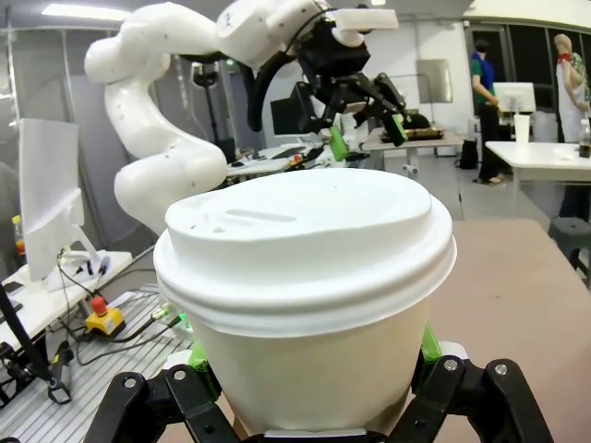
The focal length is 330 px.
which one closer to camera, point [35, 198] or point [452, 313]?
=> Point [452, 313].
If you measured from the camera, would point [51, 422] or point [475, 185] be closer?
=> Point [51, 422].
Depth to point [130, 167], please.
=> 0.578 m.
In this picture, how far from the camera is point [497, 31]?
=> 4.468 m.
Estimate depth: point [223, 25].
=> 0.445 m.
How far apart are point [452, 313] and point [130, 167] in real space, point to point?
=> 0.602 m.
